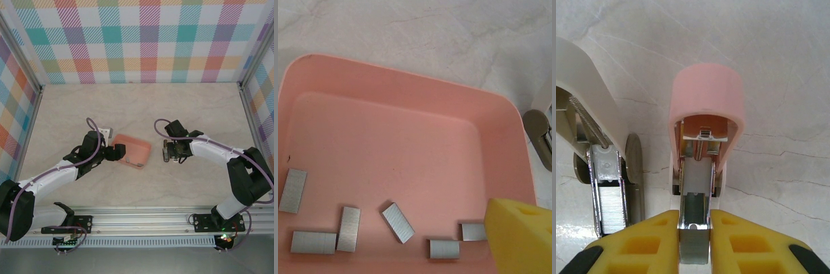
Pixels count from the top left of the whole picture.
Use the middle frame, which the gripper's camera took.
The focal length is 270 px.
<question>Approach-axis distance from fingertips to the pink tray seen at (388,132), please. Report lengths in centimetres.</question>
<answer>11.6 cm</answer>
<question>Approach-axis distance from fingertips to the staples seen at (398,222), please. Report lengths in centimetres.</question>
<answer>6.5 cm</answer>
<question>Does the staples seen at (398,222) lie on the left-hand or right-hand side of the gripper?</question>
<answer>right</answer>
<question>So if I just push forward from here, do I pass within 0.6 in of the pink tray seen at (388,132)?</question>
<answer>no</answer>
